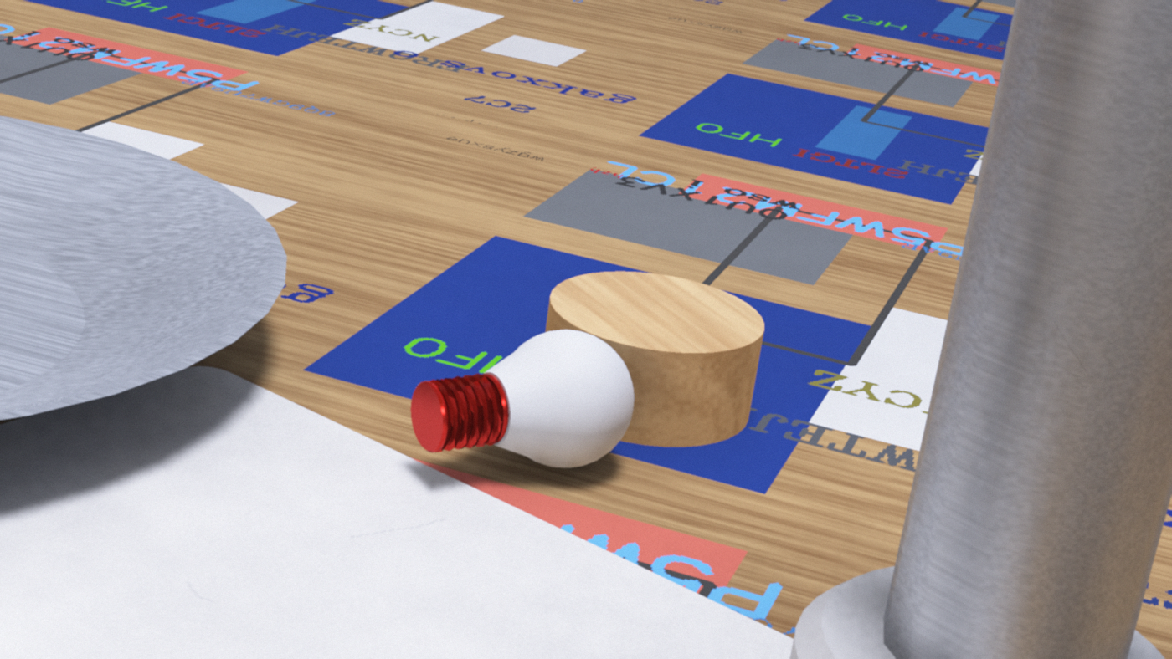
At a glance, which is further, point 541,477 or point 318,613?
point 541,477

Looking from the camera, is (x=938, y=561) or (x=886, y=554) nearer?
(x=938, y=561)

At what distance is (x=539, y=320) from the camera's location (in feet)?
1.766

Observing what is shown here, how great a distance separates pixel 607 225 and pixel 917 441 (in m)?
0.168

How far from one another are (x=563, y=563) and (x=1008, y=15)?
29.47 inches

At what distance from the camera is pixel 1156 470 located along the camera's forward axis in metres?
0.293

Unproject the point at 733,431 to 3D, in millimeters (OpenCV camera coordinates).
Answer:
(38, 26, 480)

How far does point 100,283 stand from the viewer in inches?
19.82

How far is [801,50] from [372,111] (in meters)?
0.277

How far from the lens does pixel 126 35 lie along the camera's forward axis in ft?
2.547

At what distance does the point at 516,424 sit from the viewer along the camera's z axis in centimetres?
43.0

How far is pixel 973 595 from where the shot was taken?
30.1 centimetres

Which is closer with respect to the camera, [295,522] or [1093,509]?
[1093,509]

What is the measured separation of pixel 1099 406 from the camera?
28.5cm

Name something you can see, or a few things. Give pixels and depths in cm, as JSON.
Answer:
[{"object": "bulb", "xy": [533, 402], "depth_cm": 43.0}]

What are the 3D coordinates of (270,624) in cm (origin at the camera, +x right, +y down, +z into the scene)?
(-6.1, 5.7, 36.8)

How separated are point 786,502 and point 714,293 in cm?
7.5

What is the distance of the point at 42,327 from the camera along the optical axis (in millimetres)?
477
